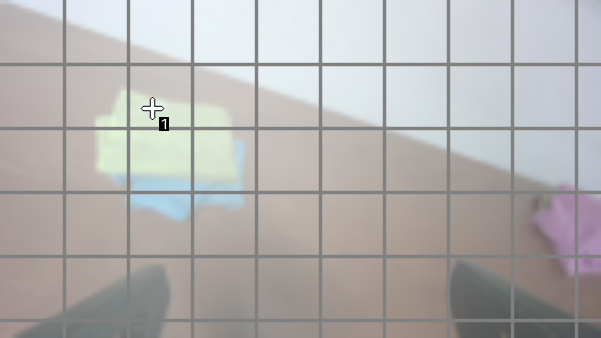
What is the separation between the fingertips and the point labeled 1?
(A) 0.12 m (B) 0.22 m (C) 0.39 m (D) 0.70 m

C

